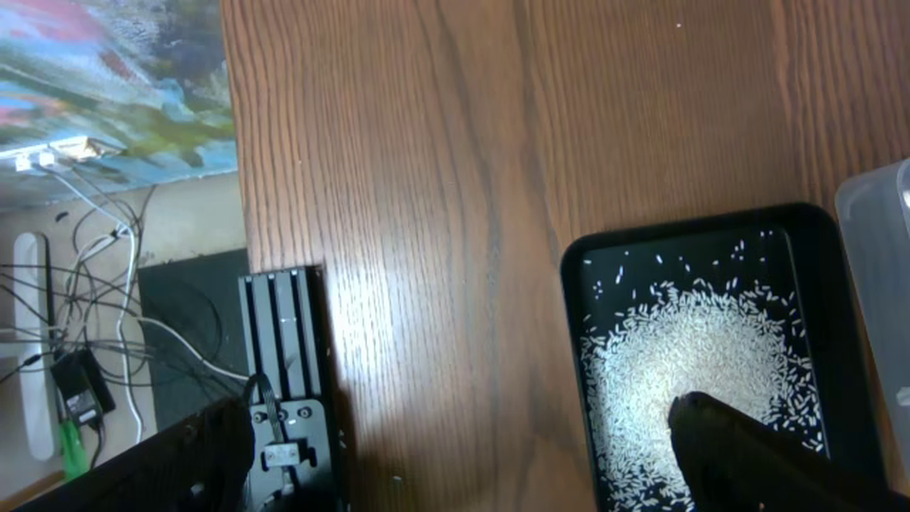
the black tray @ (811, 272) L-R distance from jaws	Right by 25.3 cm
end effector approach offset of the black tray	22.0 cm
